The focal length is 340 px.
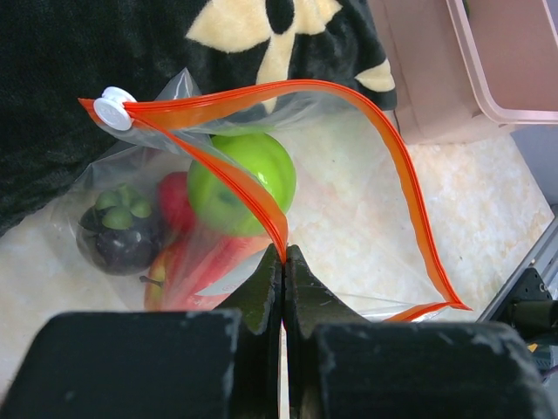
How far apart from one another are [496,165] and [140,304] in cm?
60.2

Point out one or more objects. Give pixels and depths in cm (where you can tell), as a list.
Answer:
- dark mangosteen (122, 229): 24.2 cm
- white slider (113, 108)
- green apple (274, 173): 21.5 cm

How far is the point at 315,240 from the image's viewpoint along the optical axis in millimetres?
398

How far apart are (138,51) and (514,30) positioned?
0.57 metres

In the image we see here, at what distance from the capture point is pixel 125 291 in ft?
0.97

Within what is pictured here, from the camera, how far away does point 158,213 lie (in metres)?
0.24

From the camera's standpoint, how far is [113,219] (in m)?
0.24

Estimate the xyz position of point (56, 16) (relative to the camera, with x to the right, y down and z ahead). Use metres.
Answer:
(-0.108, -0.092, 0.160)

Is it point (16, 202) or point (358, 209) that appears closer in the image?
point (16, 202)

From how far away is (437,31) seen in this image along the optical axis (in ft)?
1.32

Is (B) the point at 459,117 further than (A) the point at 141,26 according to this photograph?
Yes

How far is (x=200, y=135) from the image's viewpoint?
15.8 centimetres

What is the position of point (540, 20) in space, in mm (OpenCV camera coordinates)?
(366, -269, 480)

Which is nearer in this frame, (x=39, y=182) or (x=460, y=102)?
(x=39, y=182)

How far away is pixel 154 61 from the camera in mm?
206

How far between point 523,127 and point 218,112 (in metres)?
0.52

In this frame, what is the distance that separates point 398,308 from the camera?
431 millimetres
